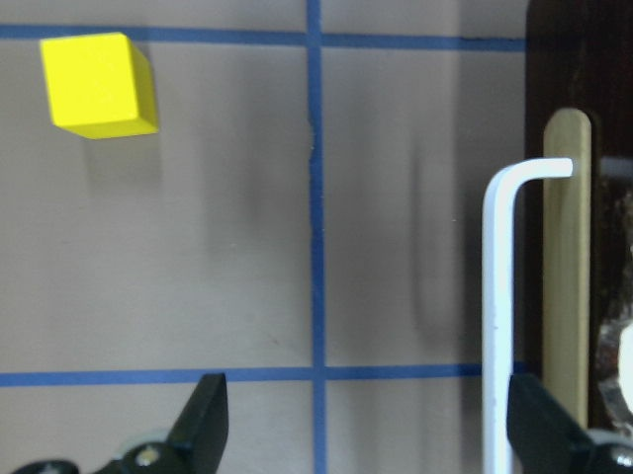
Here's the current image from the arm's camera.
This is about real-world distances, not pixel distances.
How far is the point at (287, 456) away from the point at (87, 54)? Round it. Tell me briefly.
Close to 31 cm.

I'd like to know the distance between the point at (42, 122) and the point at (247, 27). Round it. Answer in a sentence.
That's roughly 16 cm.

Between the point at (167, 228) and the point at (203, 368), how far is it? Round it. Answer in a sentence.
They're about 11 cm apart.

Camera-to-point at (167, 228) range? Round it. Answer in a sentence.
I'd say 33 cm.

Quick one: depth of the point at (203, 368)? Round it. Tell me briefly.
Maybe 34 cm.

